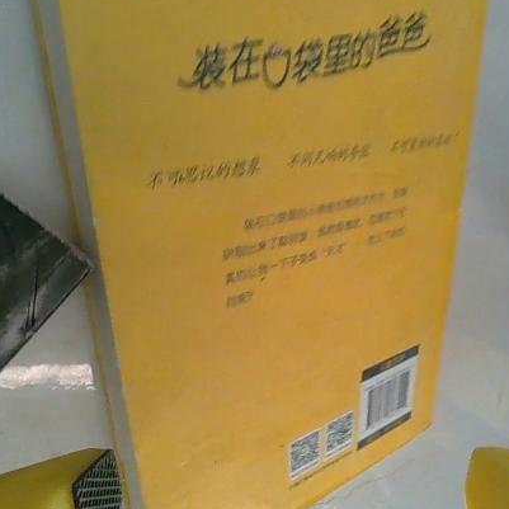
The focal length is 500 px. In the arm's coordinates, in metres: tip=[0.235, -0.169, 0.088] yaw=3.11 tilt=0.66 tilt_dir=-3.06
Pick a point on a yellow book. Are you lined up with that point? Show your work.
Yellow book: at (272, 237)
Spot straight below the gripper: (165, 357)
Gap right in the picture ≈ 0.035 m
Gap up in the picture ≈ 0.027 m
Picture right, in the arm's axes = (cos(yaw), sin(yaw)) = (cos(3.11), sin(3.11)) = (-1.000, 0.032)
Picture up, in the arm's axes = (-sin(yaw), cos(yaw)) = (-0.032, -1.000)
Move = gap right * picture right + gap up * picture up = 0.035 * (-1.000, 0.032) + 0.027 * (-0.032, -1.000) = (-0.036, -0.026) m
Goal = tip + move = (0.235, -0.169) + (-0.036, -0.026) = (0.199, -0.195) m
Length of the move = sqrt((-0.036)^2 + (-0.026)^2) = 0.044 m
Lined up (within 0.02 m)? 0.044 >= 0.02, so no
